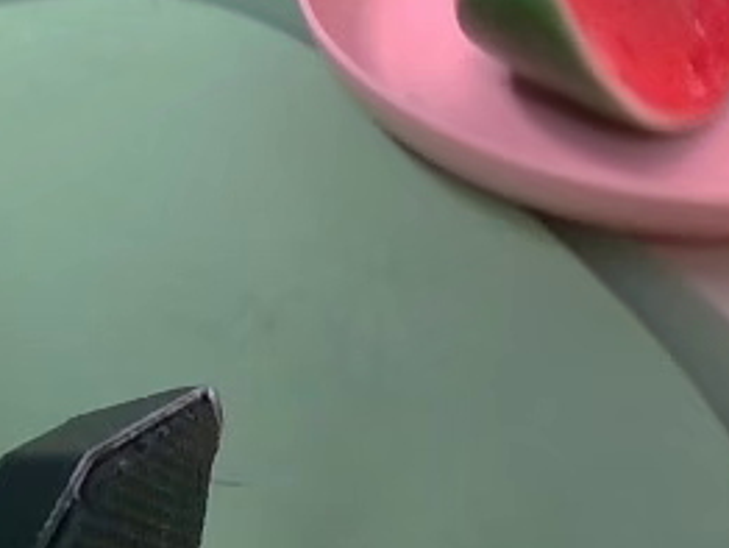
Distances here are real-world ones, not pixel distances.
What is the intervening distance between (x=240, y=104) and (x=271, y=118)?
0.037 ft

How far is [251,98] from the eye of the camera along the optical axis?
309mm

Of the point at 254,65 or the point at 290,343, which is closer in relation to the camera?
the point at 290,343

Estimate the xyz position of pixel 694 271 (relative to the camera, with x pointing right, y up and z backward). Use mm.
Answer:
(79, 1, -256)

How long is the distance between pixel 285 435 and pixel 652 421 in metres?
0.076

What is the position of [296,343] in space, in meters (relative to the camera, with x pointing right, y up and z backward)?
(-0.014, -0.015, -0.242)

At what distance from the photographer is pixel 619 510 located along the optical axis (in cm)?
20.8

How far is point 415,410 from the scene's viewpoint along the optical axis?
0.228 m

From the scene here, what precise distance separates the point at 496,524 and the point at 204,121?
145 millimetres

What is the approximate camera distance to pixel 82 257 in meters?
0.263

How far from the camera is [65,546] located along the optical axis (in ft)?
0.229

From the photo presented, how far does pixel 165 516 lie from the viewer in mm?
89

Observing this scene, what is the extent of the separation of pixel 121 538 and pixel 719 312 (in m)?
0.197

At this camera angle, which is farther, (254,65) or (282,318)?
(254,65)

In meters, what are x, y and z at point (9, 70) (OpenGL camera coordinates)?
(-0.098, 0.056, -0.321)

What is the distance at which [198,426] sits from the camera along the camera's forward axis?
100 mm

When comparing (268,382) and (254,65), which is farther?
(254,65)

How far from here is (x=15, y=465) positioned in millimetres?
77

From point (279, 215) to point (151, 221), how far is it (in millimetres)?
30

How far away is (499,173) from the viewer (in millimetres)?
251

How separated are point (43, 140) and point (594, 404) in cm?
16.0
